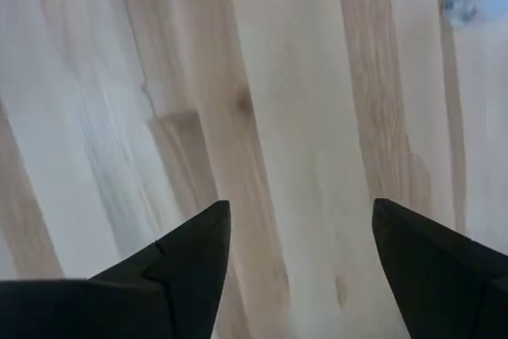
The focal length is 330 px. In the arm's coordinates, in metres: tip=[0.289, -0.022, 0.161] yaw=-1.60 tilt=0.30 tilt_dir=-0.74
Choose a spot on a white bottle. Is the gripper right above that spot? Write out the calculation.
White bottle: at (483, 3)
Spot straight below the gripper: (243, 156)
Offset right in the picture ≈ 0.219 m
Offset up in the picture ≈ 0.132 m
Picture right, in the arm's axes = (cos(yaw), sin(yaw)) = (cos(-1.60), sin(-1.60)) = (-0.029, -1.000)
Picture up, in the arm's axes = (-sin(yaw), cos(yaw)) = (1.000, -0.029)
Move = offset right × picture right + offset up × picture up = 0.219 × (-0.029, -1.000) + 0.132 × (1.000, -0.029) = (0.126, -0.223) m
Target = tip + move = (0.289, -0.022) + (0.126, -0.223) = (0.415, -0.245) m
Length of the move = √(0.126² + (-0.223)²) = 0.256 m
Lined up (within 0.02 m)? 0.256 ≥ 0.02, so no
